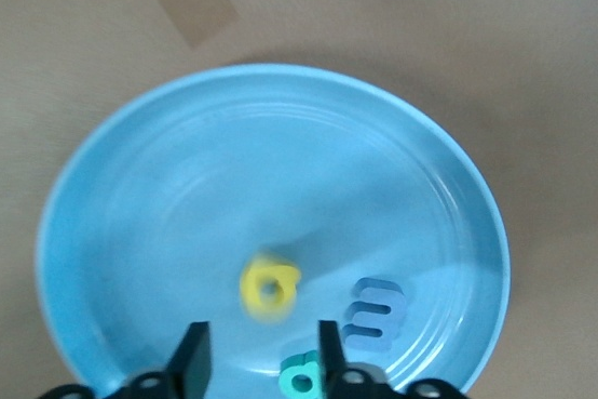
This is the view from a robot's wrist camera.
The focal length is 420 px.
Which way should I jog the tool to line it up with the blue plate @ <158, 202>, left or right?

left

In gripper-forward terms, how far away is the blue plate @ <158, 202> from the tips? Give it in m.

around 0.021 metres

Self-check: in my camera frame, up or down to aim at the blue plate @ <158, 202>?

up

